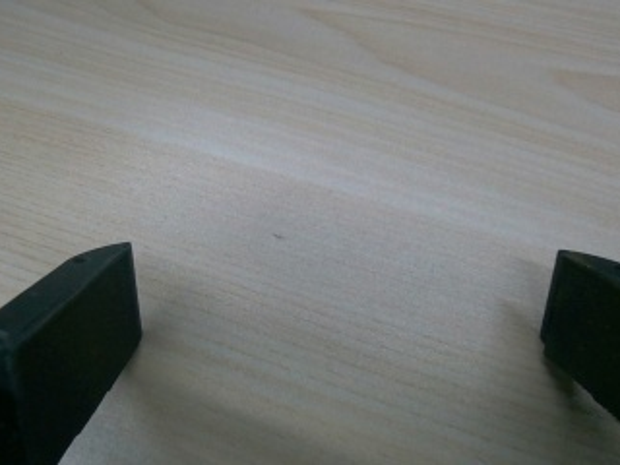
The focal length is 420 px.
[request] how far is it the point at [419, 324] to the point at [591, 382]
Use cm. Return JSON.
[reply] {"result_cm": 2.8}
[request] In terms of depth, which comes first from the camera: the point at [495, 82] or the point at [95, 208]? Return JSON.
[reply] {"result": "point at [95, 208]"}
[request] Quick one: depth of the point at [419, 324]? Use cm. Return JSON.
[reply] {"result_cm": 8.2}
